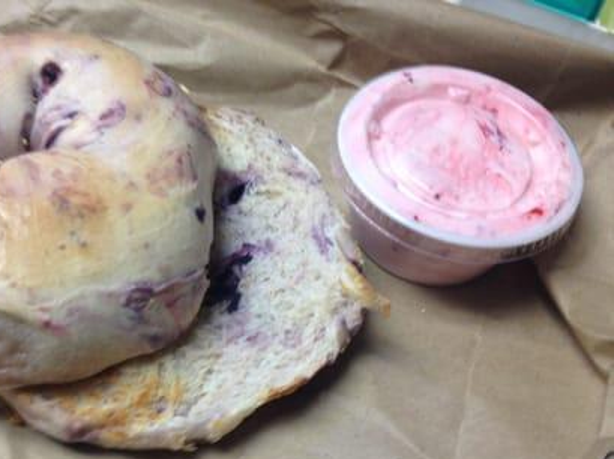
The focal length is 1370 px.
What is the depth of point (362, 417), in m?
0.388
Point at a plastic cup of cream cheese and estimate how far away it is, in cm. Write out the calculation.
Location: (452, 174)
Opposite edges: (338, 147), (578, 201)
Apparent size = sqrt((578 - 338)**2 + (201 - 147)**2) = 246 px
Real size ~ 7.3 cm
Distance from the camera = focal length * real size / apparent size = 1370 * 7.3 / 246 = 40.7 cm
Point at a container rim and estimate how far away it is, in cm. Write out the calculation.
Location: (451, 236)
Opposite edges: (337, 131), (571, 218)
Apparent size = sqrt((571 - 337)**2 + (218 - 131)**2) = 250 px
Real size ~ 7.2 cm
Distance from the camera = focal length * real size / apparent size = 1370 * 7.2 / 250 = 39.5 cm
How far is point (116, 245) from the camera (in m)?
0.338
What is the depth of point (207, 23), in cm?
45.7
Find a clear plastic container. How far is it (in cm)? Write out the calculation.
Location: (424, 237)
Opposite edges: (337, 171), (568, 228)
Apparent size = sqrt((568 - 337)**2 + (228 - 171)**2) = 238 px
Real size ~ 6.9 cm
Distance from the camera = focal length * real size / apparent size = 1370 * 6.9 / 238 = 39.7 cm
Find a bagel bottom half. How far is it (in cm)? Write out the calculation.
Location: (240, 312)
Opposite edges: (117, 447), (328, 195)
Apparent size = sqrt((328 - 117)**2 + (447 - 195)**2) = 329 px
Real size ~ 9.1 cm
Distance from the camera = focal length * real size / apparent size = 1370 * 9.1 / 329 = 37.9 cm
